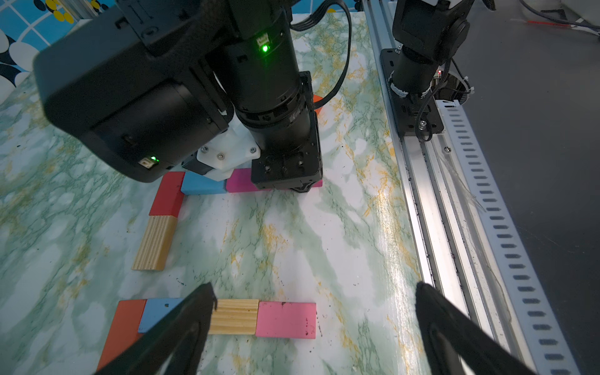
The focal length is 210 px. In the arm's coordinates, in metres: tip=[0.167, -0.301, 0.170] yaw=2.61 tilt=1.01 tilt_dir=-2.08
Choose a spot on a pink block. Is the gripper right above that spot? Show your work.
Pink block: at (286, 319)
Where the gripper would land: (315, 303)
Gap right in the picture ≈ -0.029 m
Gap up in the picture ≈ -0.014 m
Picture right, in the arm's axes = (cos(yaw), sin(yaw)) = (cos(2.61), sin(2.61)) = (-0.862, 0.507)
Picture up, in the arm's axes = (-sin(yaw), cos(yaw)) = (-0.507, -0.862)
Move = gap right × picture right + gap up × picture up = -0.029 × (-0.862, 0.507) + (-0.014) × (-0.507, -0.862) = (0.032, -0.003) m
Target = tip + move = (0.167, -0.301) + (0.032, -0.003) = (0.199, -0.304) m
Distance to move = √(0.032² + (-0.003)²) = 0.032 m
Lined up (within 0.02 m)? 0.032 ≥ 0.02, so no
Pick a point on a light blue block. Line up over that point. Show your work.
Light blue block: at (198, 185)
Where the gripper would land: (315, 303)
Gap right in the picture ≈ -0.156 m
Gap up in the picture ≈ 0.131 m
Picture right, in the arm's axes = (cos(yaw), sin(yaw)) = (cos(2.61), sin(2.61)) = (-0.862, 0.507)
Picture up, in the arm's axes = (-sin(yaw), cos(yaw)) = (-0.507, -0.862)
Move = gap right × picture right + gap up × picture up = -0.156 × (-0.862, 0.507) + 0.131 × (-0.507, -0.862) = (0.068, -0.192) m
Target = tip + move = (0.167, -0.301) + (0.068, -0.192) = (0.235, -0.493) m
Distance to move = √(0.068² + (-0.192)²) = 0.204 m
Already lined up (within 0.02 m)? 0.204 ≥ 0.02, so no
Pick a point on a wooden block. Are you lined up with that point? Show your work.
Wooden block: at (151, 258)
Where the gripper would land: (315, 303)
Gap right in the picture ≈ -0.190 m
Gap up in the picture ≈ 0.044 m
Picture right, in the arm's axes = (cos(yaw), sin(yaw)) = (cos(2.61), sin(2.61)) = (-0.862, 0.507)
Picture up, in the arm's axes = (-sin(yaw), cos(yaw)) = (-0.507, -0.862)
Move = gap right × picture right + gap up × picture up = -0.190 × (-0.862, 0.507) + 0.044 × (-0.507, -0.862) = (0.141, -0.134) m
Target = tip + move = (0.167, -0.301) + (0.141, -0.134) = (0.308, -0.435) m
Distance to move = √(0.141² + (-0.134)²) = 0.195 m
Lined up (within 0.02 m)? 0.195 ≥ 0.02, so no
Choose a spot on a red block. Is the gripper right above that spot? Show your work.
Red block: at (169, 196)
Where the gripper would land: (315, 303)
Gap right in the picture ≈ -0.190 m
Gap up in the picture ≈ 0.117 m
Picture right, in the arm's axes = (cos(yaw), sin(yaw)) = (cos(2.61), sin(2.61)) = (-0.862, 0.507)
Picture up, in the arm's axes = (-sin(yaw), cos(yaw)) = (-0.507, -0.862)
Move = gap right × picture right + gap up × picture up = -0.190 × (-0.862, 0.507) + 0.117 × (-0.507, -0.862) = (0.104, -0.197) m
Target = tip + move = (0.167, -0.301) + (0.104, -0.197) = (0.271, -0.498) m
Distance to move = √(0.104² + (-0.197)²) = 0.223 m
Lined up (within 0.02 m)? 0.223 ≥ 0.02, so no
